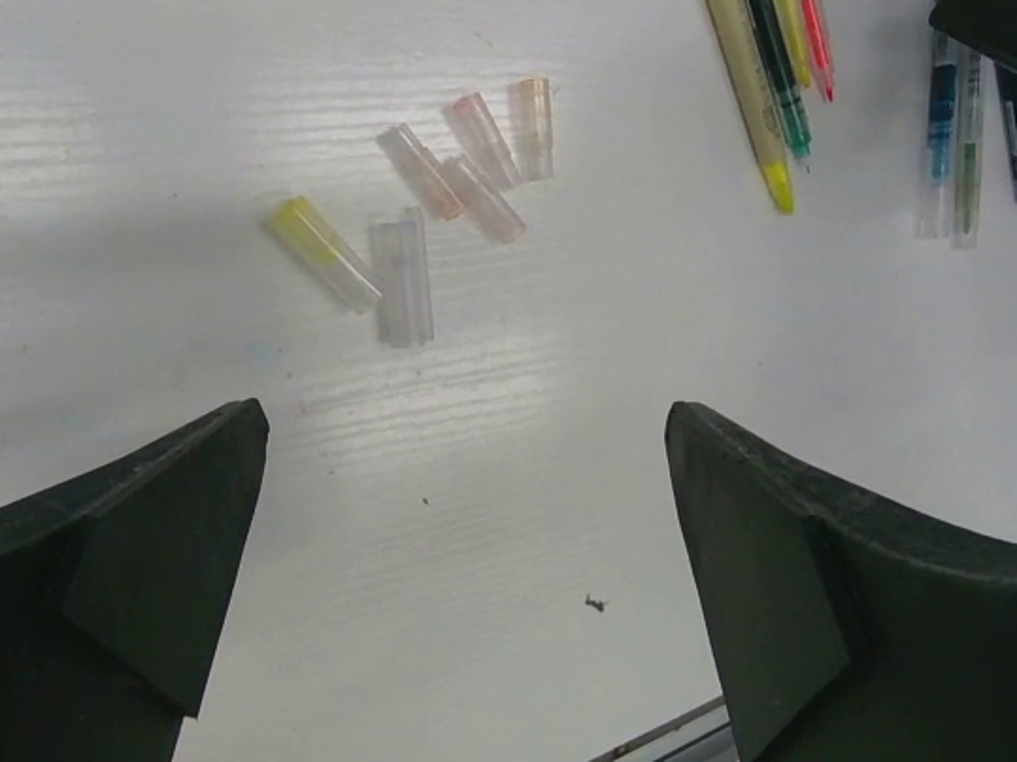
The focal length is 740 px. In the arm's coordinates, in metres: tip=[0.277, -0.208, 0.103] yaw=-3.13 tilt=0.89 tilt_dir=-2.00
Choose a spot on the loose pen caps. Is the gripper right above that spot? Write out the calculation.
Loose pen caps: pixel (461, 182)
Going straight down, the gripper lands at: (338, 360)
Error right in the picture ≈ 0.043 m
Error up in the picture ≈ 0.057 m
Picture right, in the arm's axes = (cos(yaw), sin(yaw)) = (cos(-3.13), sin(-3.13)) = (-1.000, -0.012)
Picture up, in the arm's axes = (-sin(yaw), cos(yaw)) = (0.012, -1.000)
Move = error right * picture right + error up * picture up = 0.043 * (-1.000, -0.012) + 0.057 * (0.012, -1.000) = (-0.042, -0.058) m
Goal = tip + move = (0.277, -0.208) + (-0.042, -0.058) = (0.235, -0.266) m
Length of the move = sqrt((-0.042)^2 + (-0.058)^2) = 0.072 m
Lined up (within 0.02 m)? 0.072 >= 0.02, so no
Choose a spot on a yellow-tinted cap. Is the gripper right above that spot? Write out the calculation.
Yellow-tinted cap: pixel (323, 253)
Going straight down, the gripper lands at: (338, 360)
Error right in the picture ≈ -0.004 m
Error up in the picture ≈ 0.033 m
Picture right, in the arm's axes = (cos(yaw), sin(yaw)) = (cos(-3.13), sin(-3.13)) = (-1.000, -0.012)
Picture up, in the arm's axes = (-sin(yaw), cos(yaw)) = (0.012, -1.000)
Move = error right * picture right + error up * picture up = -0.004 * (-1.000, -0.012) + 0.033 * (0.012, -1.000) = (0.004, -0.033) m
Goal = tip + move = (0.277, -0.208) + (0.004, -0.033) = (0.281, -0.241) m
Length of the move = sqrt(0.004^2 + (-0.033)^2) = 0.033 m
Lined up (within 0.02 m)? 0.033 >= 0.02, so no
